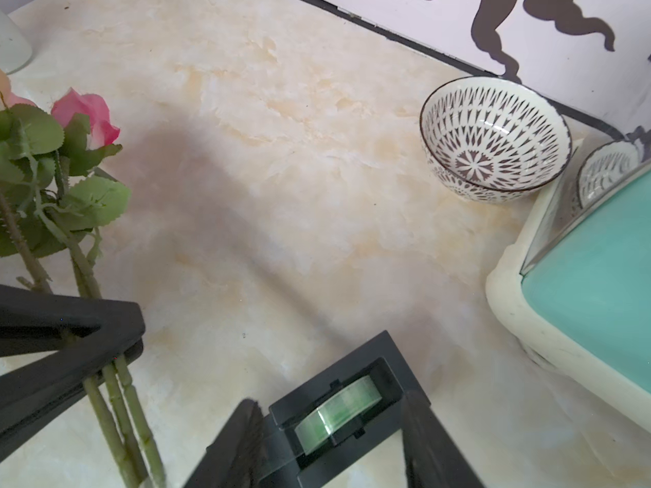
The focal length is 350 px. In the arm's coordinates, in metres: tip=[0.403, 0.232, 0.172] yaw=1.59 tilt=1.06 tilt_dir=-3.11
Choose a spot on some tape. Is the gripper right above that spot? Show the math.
Tape: at (341, 411)
Spot straight below the gripper: (334, 440)
Error right in the picture ~ 0.003 m
Error up in the picture ~ 0.012 m
Picture right, in the arm's axes = (cos(yaw), sin(yaw)) = (cos(1.59), sin(1.59)) = (-0.019, 1.000)
Picture up, in the arm's axes = (-sin(yaw), cos(yaw)) = (-1.000, -0.019)
Move = error right * picture right + error up * picture up = 0.003 * (-0.019, 1.000) + 0.012 * (-1.000, -0.019) = (-0.012, 0.003) m
New position = tip + move = (0.403, 0.232) + (-0.012, 0.003) = (0.391, 0.235) m
Length of the move = sqrt((-0.012)**2 + 0.003**2) = 0.012 m
Lined up (within 0.02 m)? 0.012 < 0.02, so yes
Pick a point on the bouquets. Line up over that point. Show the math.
Bouquets: at (25, 151)
Spot straight below the gripper: (334, 440)
Error right in the picture ~ -0.181 m
Error up in the picture ~ 0.130 m
Picture right, in the arm's axes = (cos(yaw), sin(yaw)) = (cos(1.59), sin(1.59)) = (-0.019, 1.000)
Picture up, in the arm's axes = (-sin(yaw), cos(yaw)) = (-1.000, -0.019)
Move = error right * picture right + error up * picture up = -0.181 * (-0.019, 1.000) + 0.130 * (-1.000, -0.019) = (-0.127, -0.183) m
New position = tip + move = (0.403, 0.232) + (-0.127, -0.183) = (0.276, 0.049) m
Length of the move = sqrt((-0.127)**2 + (-0.183)**2) = 0.223 m
Already lined up (within 0.02 m)? 0.223 >= 0.02, so no
